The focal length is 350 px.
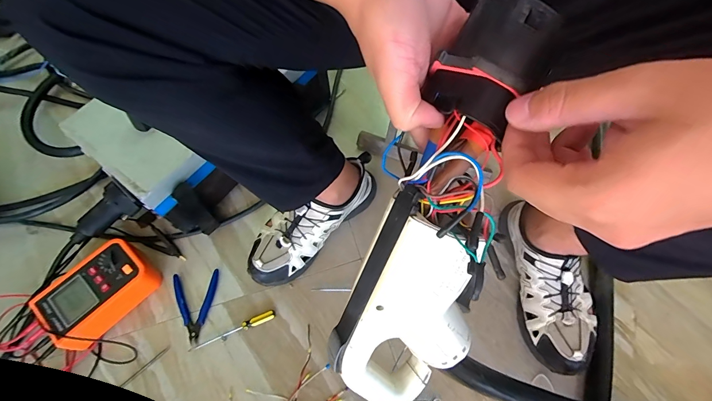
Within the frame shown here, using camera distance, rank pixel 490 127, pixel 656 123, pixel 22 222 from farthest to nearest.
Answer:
pixel 22 222, pixel 490 127, pixel 656 123

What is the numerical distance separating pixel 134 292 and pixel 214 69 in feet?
1.521

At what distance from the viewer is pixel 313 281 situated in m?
0.618

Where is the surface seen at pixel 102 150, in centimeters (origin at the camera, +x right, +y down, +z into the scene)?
(-40.8, -8.0, 56.4)

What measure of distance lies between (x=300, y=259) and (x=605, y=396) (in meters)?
0.500

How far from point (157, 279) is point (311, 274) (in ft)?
0.874

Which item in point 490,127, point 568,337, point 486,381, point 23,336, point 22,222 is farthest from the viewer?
point 22,222

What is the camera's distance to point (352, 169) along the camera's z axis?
58.0cm

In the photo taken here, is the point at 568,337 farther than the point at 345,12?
Yes

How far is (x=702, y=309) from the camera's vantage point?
587 mm

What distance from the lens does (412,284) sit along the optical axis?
0.246 metres

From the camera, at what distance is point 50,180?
2.404 feet

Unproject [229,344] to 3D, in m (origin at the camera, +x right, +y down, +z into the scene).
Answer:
(-0.209, 0.239, 0.581)

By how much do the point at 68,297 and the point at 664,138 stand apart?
74.8 centimetres

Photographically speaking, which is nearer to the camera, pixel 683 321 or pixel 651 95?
pixel 651 95

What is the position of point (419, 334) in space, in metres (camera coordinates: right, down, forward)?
(0.052, 0.110, 0.289)

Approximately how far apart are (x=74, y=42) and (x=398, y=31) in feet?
0.709

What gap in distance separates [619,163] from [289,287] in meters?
0.549

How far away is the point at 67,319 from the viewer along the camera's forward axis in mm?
548

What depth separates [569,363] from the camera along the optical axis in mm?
499

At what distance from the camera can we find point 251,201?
0.695 meters

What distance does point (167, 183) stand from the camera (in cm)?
54.5

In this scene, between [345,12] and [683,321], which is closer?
[345,12]
